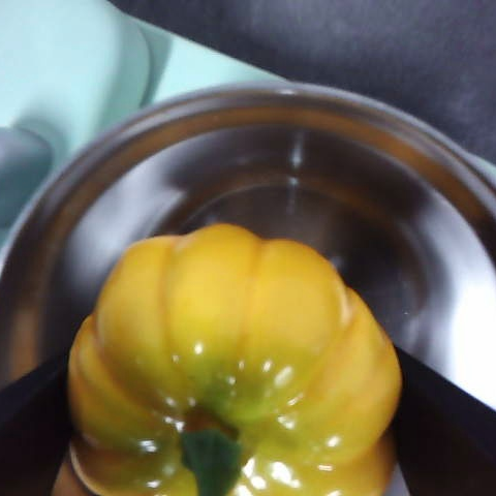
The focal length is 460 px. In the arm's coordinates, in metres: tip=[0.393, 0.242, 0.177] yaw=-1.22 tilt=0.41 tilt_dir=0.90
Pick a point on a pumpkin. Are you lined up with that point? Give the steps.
Pumpkin: at (235, 341)
Where the gripper would land: (231, 358)
Gap right in the picture ≈ 0.009 m
Gap up in the picture ≈ 0.015 m
Picture right, in the arm's axes = (cos(yaw), sin(yaw)) = (cos(-1.22), sin(-1.22)) = (0.344, -0.939)
Picture up, in the arm's axes = (-sin(yaw), cos(yaw)) = (0.939, 0.344)
Move = gap right · picture right + gap up · picture up = 0.009 · (0.344, -0.939) + 0.015 · (0.939, 0.344) = (0.017, -0.003) m
Goal = tip + move = (0.393, 0.242) + (0.017, -0.003) = (0.410, 0.239) m
Distance to move = √(0.017² + (-0.003)²) = 0.017 m
Lined up (within 0.02 m)? 0.017 < 0.02, so yes
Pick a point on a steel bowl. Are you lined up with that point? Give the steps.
Steel bowl: at (304, 134)
Where the gripper would land: (231, 358)
Gap right in the picture ≈ 0.015 m
Gap up in the picture ≈ 0.065 m
Picture right, in the arm's axes = (cos(yaw), sin(yaw)) = (cos(-1.22), sin(-1.22)) = (0.344, -0.939)
Picture up, in the arm's axes = (-sin(yaw), cos(yaw)) = (0.939, 0.344)
Move = gap right · picture right + gap up · picture up = 0.015 · (0.344, -0.939) + 0.065 · (0.939, 0.344) = (0.066, 0.008) m
Goal = tip + move = (0.393, 0.242) + (0.066, 0.008) = (0.459, 0.250) m
Distance to move = √(0.066² + 0.008²) = 0.066 m
Lined up (within 0.02 m)? 0.066 ≥ 0.02, so no
